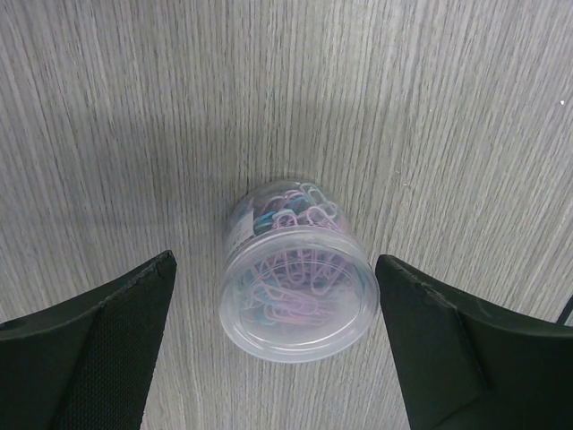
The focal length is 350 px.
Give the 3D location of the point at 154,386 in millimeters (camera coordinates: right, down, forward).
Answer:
(-84, 108, 221)

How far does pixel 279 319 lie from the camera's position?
0.439ft

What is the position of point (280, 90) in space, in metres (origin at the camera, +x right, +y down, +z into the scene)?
(-0.003, -0.052, 0.143)

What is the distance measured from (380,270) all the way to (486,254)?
0.272ft

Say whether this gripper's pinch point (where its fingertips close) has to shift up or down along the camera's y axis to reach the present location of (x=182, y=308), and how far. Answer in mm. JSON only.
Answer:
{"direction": "down", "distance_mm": 32}

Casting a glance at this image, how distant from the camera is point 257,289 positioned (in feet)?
0.41

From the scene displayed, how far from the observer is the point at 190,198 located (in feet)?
0.53

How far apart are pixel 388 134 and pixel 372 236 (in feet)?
0.17

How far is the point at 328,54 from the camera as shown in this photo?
0.14 m

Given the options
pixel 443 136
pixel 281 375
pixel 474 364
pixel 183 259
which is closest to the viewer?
pixel 474 364

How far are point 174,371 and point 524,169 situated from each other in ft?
0.73

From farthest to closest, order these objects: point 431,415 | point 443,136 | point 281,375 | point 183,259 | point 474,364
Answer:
point 281,375 → point 183,259 → point 443,136 → point 431,415 → point 474,364

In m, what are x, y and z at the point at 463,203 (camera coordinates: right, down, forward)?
(0.087, -0.007, 0.173)

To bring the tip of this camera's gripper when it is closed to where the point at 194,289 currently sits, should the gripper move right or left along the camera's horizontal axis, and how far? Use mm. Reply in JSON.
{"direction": "left", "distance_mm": 46}

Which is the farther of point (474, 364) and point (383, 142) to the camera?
point (383, 142)

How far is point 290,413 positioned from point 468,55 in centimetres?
23.8

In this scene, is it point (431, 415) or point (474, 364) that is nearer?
point (474, 364)

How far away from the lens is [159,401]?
0.23 m

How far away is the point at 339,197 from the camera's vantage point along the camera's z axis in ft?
0.55

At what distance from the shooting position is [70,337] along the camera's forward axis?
0.07 meters

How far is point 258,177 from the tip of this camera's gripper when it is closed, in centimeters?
3.9

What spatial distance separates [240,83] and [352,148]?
0.181 feet

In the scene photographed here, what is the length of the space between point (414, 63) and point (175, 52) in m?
0.10

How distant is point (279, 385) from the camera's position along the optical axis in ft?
0.75

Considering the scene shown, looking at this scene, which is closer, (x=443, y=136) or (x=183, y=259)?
(x=443, y=136)

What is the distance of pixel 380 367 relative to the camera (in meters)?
0.23

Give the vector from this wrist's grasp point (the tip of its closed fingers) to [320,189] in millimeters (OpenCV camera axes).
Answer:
(18, -31, 11)
